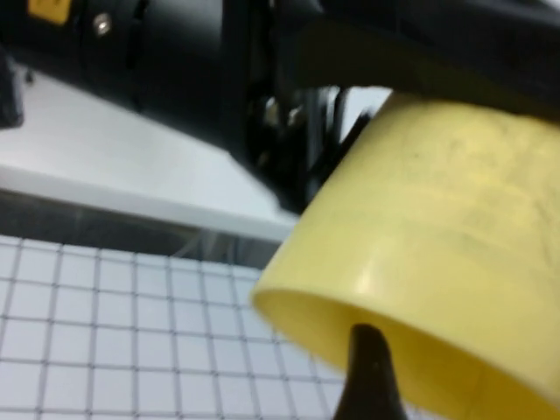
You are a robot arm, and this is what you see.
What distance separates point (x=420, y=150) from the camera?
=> 4.4 inches
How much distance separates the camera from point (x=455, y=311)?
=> 3.7 inches
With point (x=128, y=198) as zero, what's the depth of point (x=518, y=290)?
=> -19.6 inches
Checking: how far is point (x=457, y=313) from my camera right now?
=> 3.7 inches
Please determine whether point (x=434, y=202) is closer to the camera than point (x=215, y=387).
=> Yes
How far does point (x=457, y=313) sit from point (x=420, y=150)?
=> 1.4 inches
